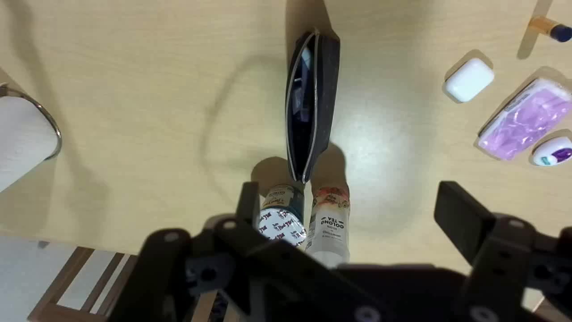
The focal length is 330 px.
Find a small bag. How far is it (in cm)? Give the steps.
Location: (314, 63)
Edges: (300, 180), (318, 31)
Apparent span = sqrt((318 - 300)**2 + (180 - 31)**2) = 150 px
Physical span ~ 19.1 cm
Depth = focal length * physical span / apparent span = 330 * 19.1 / 150 = 42.0 cm
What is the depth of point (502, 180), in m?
0.526
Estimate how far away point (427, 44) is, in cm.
43.4
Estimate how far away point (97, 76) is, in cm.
54.5
